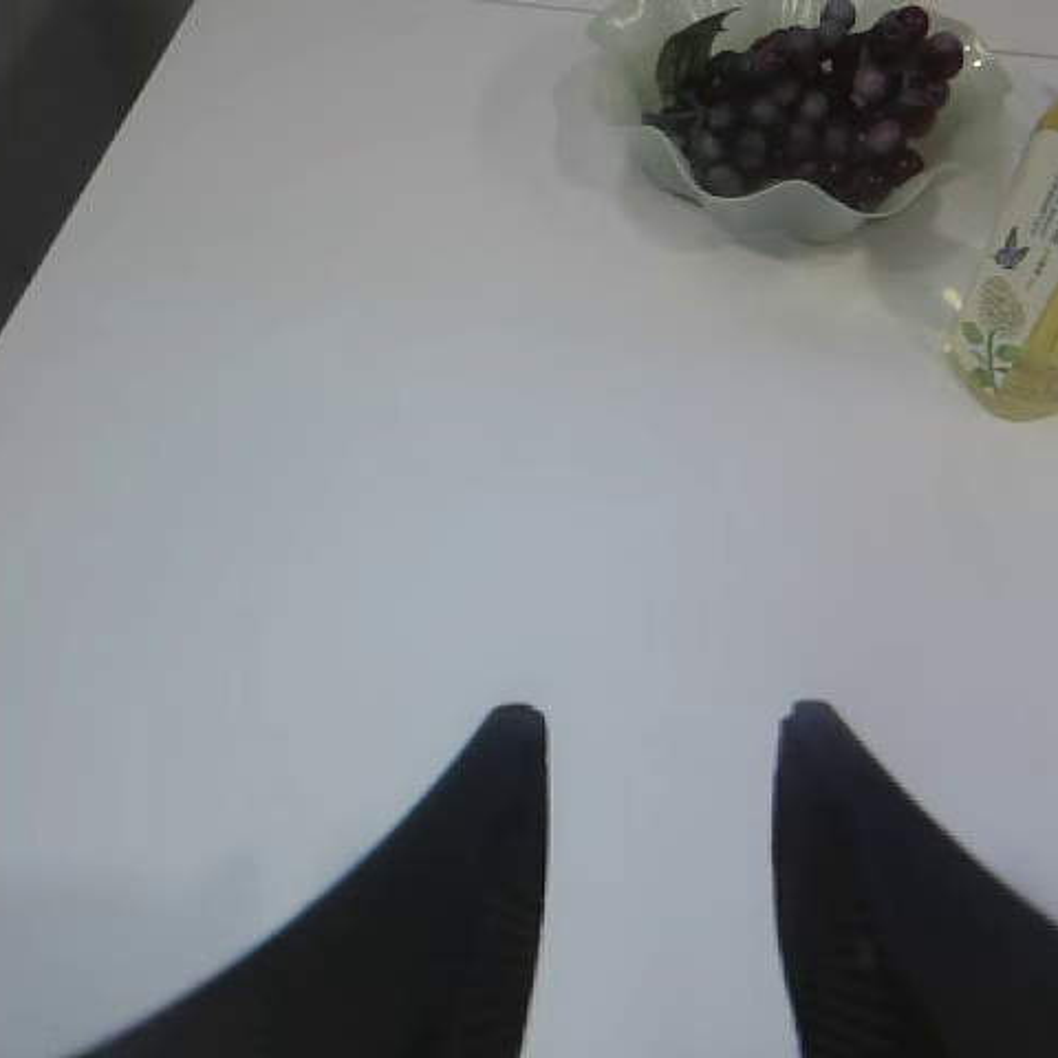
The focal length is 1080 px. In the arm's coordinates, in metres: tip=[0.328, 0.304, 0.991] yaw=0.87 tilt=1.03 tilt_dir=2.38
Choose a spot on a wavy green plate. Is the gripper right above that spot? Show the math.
Wavy green plate: at (810, 214)
Spot straight below the gripper: below the picture
Error right in the picture ~ 0.094 m
Error up in the picture ~ 0.368 m
Picture right, in the arm's axes = (cos(yaw), sin(yaw)) = (cos(0.87), sin(0.87)) = (0.645, 0.764)
Picture up, in the arm's axes = (-sin(yaw), cos(yaw)) = (-0.764, 0.645)
Move = error right * picture right + error up * picture up = 0.094 * (0.645, 0.764) + 0.368 * (-0.764, 0.645) = (-0.221, 0.309) m
New position = tip + move = (0.328, 0.304) + (-0.221, 0.309) = (0.107, 0.613) m
Distance to move = sqrt((-0.221)**2 + 0.309**2) = 0.380 m
Lined up (within 0.02 m)? 0.380 >= 0.02, so no
